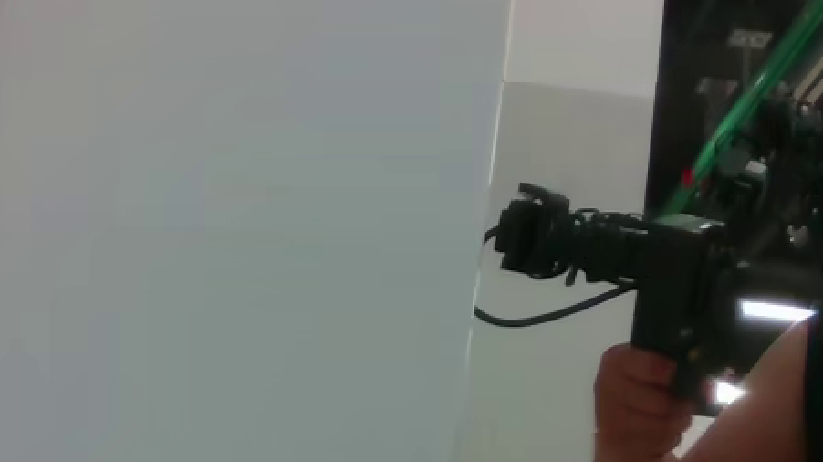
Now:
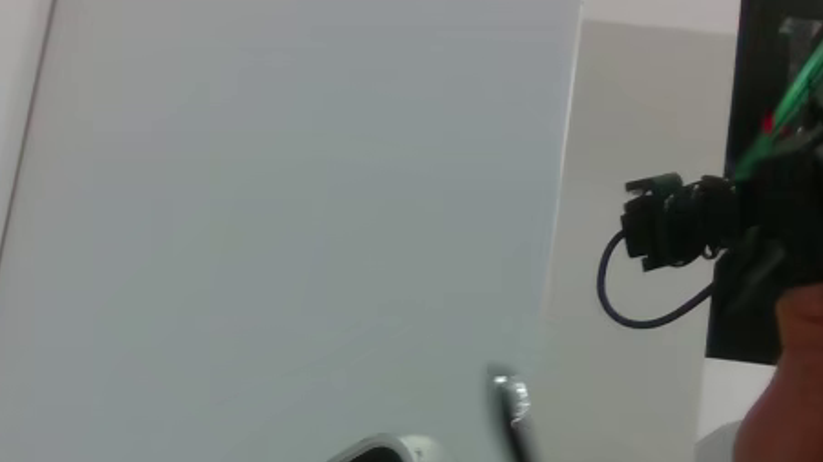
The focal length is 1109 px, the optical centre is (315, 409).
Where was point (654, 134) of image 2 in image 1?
[574, 192]
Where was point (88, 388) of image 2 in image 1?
[5, 450]
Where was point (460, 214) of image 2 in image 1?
[382, 280]
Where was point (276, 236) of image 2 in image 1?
[199, 299]
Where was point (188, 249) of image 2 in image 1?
[110, 311]
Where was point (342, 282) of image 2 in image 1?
[264, 345]
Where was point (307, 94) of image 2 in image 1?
[231, 159]
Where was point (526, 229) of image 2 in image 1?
[446, 295]
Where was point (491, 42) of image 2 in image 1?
[412, 113]
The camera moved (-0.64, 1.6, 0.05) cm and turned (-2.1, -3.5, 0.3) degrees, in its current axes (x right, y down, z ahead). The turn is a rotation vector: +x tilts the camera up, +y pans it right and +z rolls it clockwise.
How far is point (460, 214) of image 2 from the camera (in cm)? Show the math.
Same point in image 1: (382, 280)
Lens distortion: small
With the camera's turn undone = (382, 280) rotated by (2.1, 3.5, -0.3) degrees = (450, 237)
Parallax in y = 237 - 214 = 23 px
Pixels from centre = 237 - 409 = -172 px
Depth = (focal length * move down - pixels from centre * move ahead) / parallax = (1109 * 1.6 - (-172) * 0.05) / 23 = (1774.4 - (-8.6)) / 23 = 1783 / 23 = 77.5 cm
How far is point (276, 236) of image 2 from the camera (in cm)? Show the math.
Same point in image 1: (199, 299)
Lens distortion: small
With the camera's turn undone = (199, 299) rotated by (2.1, 3.5, -0.3) degrees = (266, 259)
Parallax in y = 259 - 236 = 23 px
Pixels from centre = 259 - 409 = -150 px
Depth = (focal length * move down - pixels from centre * move ahead) / parallax = (1109 * 1.6 - (-150) * 0.05) / 23 = (1774.4 - (-7.5)) / 23 = 1781.9 / 23 = 77.5 cm
